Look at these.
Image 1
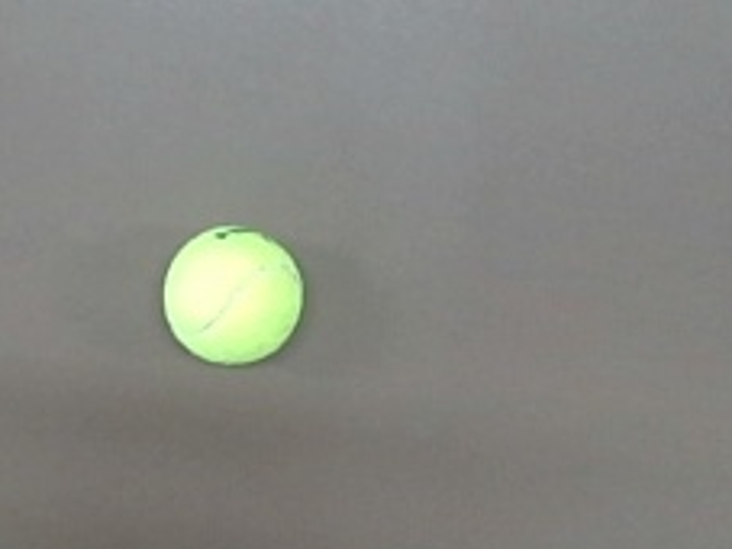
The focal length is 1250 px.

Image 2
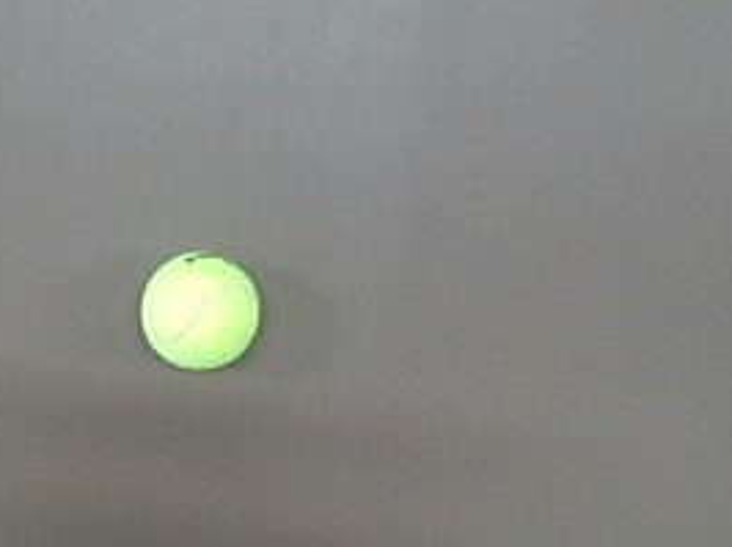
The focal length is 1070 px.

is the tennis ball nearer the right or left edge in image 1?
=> Left
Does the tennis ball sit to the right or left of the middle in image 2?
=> Left
